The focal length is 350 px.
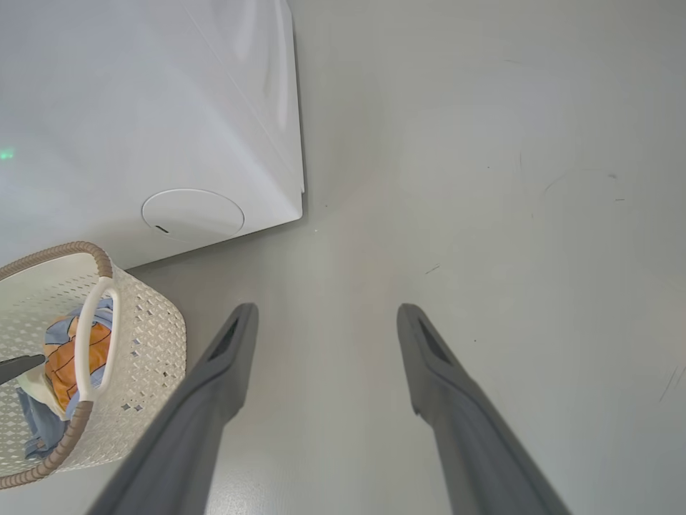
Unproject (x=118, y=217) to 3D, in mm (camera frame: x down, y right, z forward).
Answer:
(-43, -240, 355)

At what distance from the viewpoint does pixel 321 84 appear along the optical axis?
1.637ft

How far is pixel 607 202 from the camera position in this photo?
330 millimetres

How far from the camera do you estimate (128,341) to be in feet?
0.991

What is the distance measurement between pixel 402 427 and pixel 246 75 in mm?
352

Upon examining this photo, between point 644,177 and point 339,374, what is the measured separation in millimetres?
335

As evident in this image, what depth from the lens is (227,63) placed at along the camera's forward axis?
28.4 centimetres

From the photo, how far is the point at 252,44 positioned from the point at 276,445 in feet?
1.325

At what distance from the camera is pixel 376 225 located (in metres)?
0.391

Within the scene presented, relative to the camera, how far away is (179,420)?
0.203 feet

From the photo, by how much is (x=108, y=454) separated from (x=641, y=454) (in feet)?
1.402

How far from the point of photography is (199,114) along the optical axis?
0.258 meters

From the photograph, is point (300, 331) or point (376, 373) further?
point (300, 331)

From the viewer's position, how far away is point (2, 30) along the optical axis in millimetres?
179

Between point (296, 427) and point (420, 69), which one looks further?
point (420, 69)

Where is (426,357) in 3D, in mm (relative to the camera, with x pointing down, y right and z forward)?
(22, 19, 80)

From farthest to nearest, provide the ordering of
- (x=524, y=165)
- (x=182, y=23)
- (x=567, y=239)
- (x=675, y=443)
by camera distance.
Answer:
(x=524, y=165) > (x=567, y=239) > (x=675, y=443) > (x=182, y=23)

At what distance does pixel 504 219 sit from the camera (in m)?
0.353

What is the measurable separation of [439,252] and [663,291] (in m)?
0.179

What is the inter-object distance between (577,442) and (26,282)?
570 mm

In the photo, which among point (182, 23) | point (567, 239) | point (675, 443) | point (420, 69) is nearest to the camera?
point (182, 23)

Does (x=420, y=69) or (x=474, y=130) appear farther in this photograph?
(x=420, y=69)

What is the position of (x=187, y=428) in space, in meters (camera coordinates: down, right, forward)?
(0.031, -0.028, 0.061)
